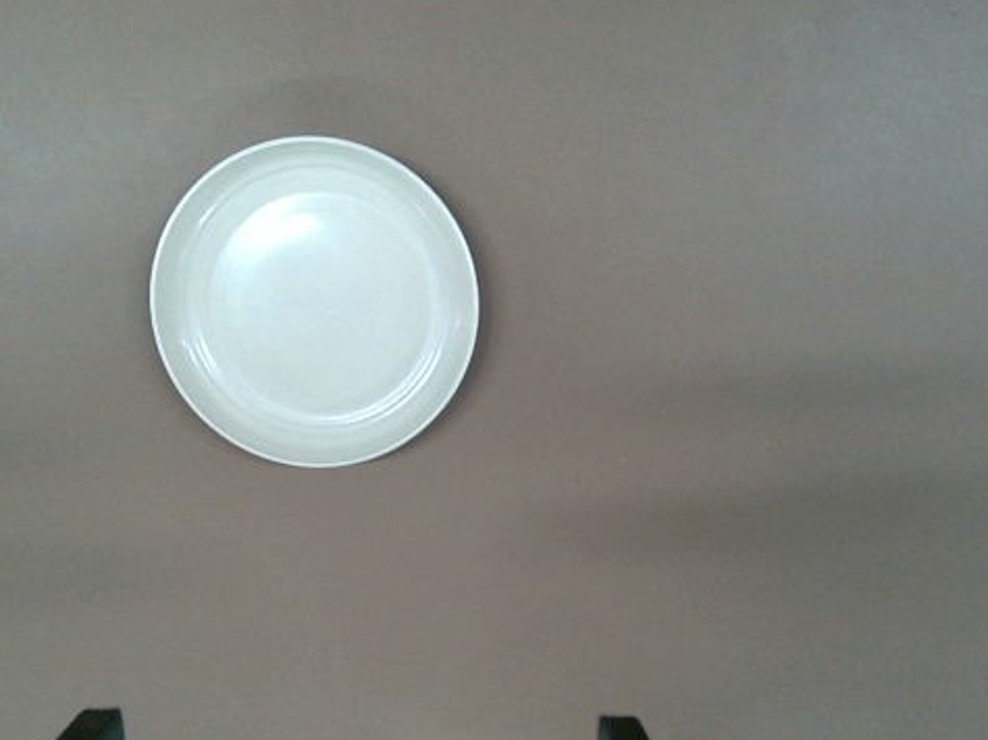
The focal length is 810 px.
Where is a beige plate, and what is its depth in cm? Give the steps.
Pixel: (184, 366)
Endpoints: (150, 303), (479, 303)
Apparent size = 479 - 150 = 329 px
True size ≈ 20.0 cm
Distance = focal length * true size / apparent size = 810 * 20.0 / 329 = 49.2 cm
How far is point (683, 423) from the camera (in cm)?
51.8
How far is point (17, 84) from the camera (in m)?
0.482
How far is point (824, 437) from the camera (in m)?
0.517
